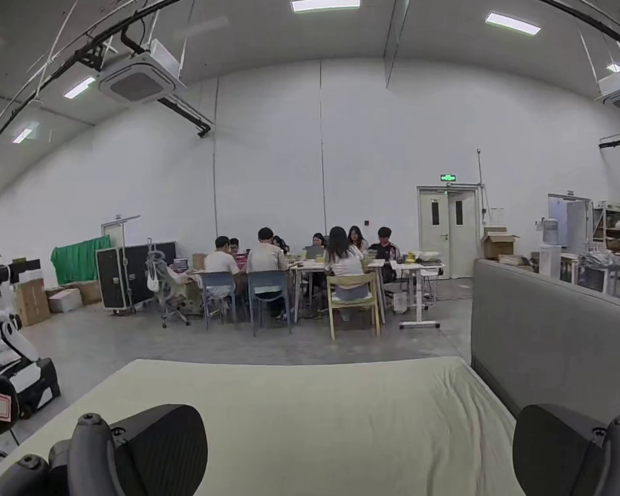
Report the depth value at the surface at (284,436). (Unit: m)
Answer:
0.810m
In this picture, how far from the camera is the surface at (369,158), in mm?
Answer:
5819mm
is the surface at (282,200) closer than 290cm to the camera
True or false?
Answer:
false
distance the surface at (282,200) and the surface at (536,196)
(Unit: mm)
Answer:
6269mm
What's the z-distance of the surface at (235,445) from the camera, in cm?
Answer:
76.8cm
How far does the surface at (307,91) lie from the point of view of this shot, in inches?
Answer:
233.9in
